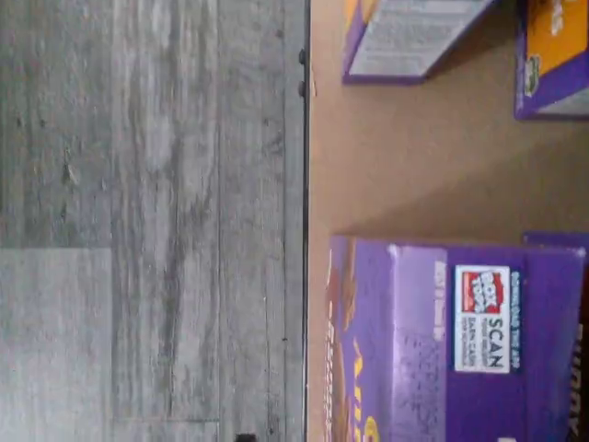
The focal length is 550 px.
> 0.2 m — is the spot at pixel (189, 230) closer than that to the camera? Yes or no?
No.
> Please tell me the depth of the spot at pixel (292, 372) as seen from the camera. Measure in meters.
Roughly 0.404 m from the viewpoint.
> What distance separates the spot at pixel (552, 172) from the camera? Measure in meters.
The depth is 0.335 m.
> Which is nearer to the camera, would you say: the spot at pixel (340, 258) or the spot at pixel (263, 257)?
I'd say the spot at pixel (340, 258).
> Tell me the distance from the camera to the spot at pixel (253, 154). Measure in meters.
Looks like 0.401 m.
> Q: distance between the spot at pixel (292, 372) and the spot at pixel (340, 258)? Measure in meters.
Close to 0.179 m.
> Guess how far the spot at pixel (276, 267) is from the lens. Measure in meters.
Somewhere near 0.402 m.
